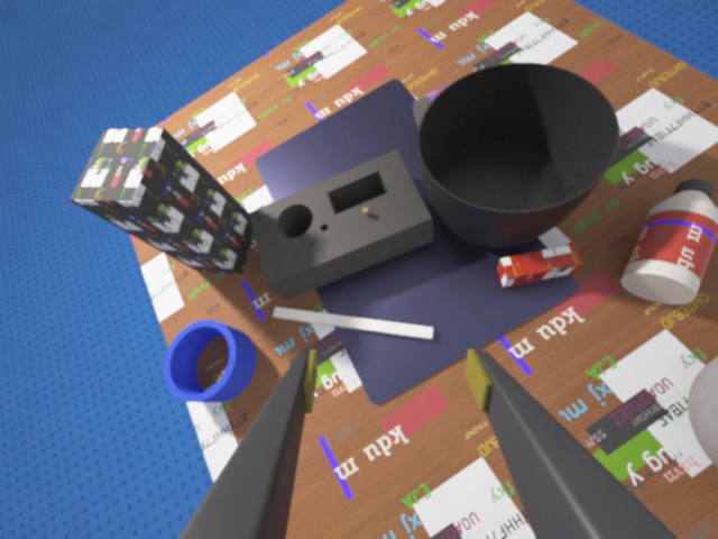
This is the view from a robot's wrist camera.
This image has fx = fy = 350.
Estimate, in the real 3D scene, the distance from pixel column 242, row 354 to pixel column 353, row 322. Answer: 134 millimetres
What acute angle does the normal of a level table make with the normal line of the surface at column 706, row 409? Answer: 83°
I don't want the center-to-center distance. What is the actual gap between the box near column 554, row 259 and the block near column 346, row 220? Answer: 82 millimetres
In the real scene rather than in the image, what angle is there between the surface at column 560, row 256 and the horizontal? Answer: 0°
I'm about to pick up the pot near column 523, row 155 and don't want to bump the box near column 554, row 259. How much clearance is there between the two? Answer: 15 millimetres
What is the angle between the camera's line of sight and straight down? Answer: 25°
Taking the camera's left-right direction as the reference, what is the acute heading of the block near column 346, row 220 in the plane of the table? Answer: 19°
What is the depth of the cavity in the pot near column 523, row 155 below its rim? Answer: 102 millimetres
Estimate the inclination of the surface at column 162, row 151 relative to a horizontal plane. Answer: 89°
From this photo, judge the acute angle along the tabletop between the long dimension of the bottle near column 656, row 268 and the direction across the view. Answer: 58°
